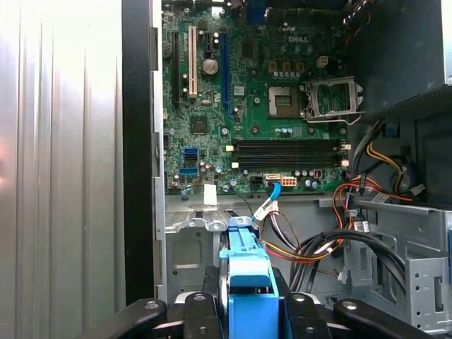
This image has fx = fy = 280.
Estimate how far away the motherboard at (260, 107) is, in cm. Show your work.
True size: about 22.1 cm
Edge pixels: (260, 24), (262, 191)
Apparent size = sqrt((262 - 260)^2 + (191 - 24)^2) = 167 px
Distance = focal length * true size / apparent size = 280 * 22.1 / 167 = 37.1 cm
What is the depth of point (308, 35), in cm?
37.2
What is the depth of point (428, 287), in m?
0.224
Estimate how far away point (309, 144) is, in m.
0.365
